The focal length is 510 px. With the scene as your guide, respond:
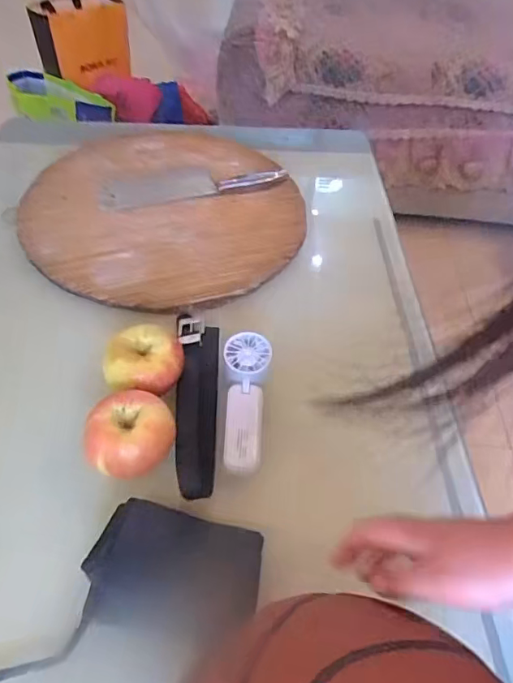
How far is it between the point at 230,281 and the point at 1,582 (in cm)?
47.2

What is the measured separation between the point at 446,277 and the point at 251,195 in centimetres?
102.2

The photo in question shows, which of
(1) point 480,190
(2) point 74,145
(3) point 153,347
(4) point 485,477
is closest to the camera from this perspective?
(3) point 153,347

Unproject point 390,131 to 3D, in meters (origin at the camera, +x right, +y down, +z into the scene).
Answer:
(0.354, -0.558, 1.360)

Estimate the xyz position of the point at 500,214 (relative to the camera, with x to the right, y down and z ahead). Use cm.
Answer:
(71.9, -37.4, 151.4)

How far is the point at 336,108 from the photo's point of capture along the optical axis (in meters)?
1.35

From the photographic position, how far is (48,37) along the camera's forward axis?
153.9cm

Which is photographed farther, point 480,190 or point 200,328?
point 480,190

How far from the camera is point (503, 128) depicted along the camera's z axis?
1343 millimetres

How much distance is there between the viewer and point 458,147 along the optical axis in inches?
54.76

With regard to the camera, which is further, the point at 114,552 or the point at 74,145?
the point at 74,145

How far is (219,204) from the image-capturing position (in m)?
0.80

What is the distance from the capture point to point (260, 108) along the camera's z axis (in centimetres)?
135.5

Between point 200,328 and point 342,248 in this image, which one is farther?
point 342,248

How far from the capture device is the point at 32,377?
696mm

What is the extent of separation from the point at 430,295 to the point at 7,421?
1.35 m

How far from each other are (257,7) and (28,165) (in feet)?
2.81

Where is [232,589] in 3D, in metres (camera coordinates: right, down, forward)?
(-0.021, 0.219, 0.454)

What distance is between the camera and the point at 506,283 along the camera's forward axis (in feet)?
5.30

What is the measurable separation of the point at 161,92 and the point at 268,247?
1027mm

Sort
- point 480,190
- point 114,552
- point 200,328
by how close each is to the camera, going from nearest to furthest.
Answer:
point 114,552
point 200,328
point 480,190

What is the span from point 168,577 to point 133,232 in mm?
479

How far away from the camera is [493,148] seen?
4.538 feet
